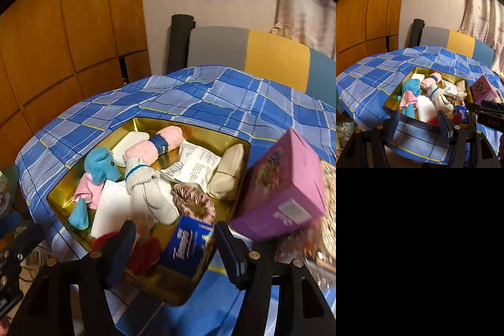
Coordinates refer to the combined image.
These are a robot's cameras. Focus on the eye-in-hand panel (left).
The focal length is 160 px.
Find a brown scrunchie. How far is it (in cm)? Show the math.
Pixel: (193, 202)
Endpoints: (173, 195), (215, 211)
Size in the image = sqrt((215 - 173)^2 + (211 - 195)^2) = 45 px
True size ≈ 6.6 cm
Depth = focal length * true size / size in the image = 160 * 6.6 / 45 = 23.5 cm
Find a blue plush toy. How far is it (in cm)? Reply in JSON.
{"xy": [101, 165], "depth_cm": 24.8}
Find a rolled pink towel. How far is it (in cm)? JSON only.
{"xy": [156, 149], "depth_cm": 28.6}
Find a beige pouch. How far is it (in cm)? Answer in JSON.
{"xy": [226, 173], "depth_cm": 25.2}
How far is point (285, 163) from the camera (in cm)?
12.8
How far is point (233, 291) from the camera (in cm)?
14.6
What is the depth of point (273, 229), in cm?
15.1
